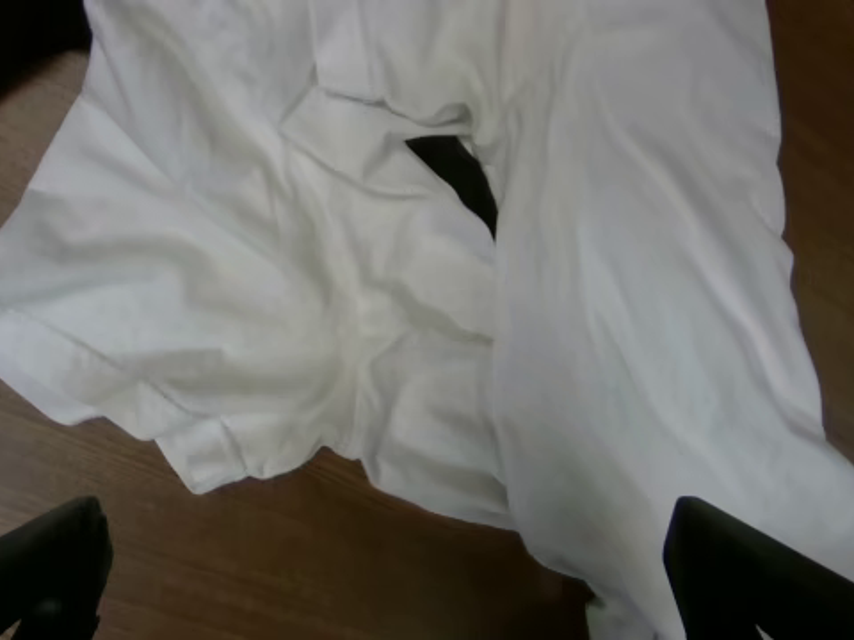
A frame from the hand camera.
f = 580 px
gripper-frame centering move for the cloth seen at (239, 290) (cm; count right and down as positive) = [-7.0, 3.2]
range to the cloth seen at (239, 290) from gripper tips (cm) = 18.9
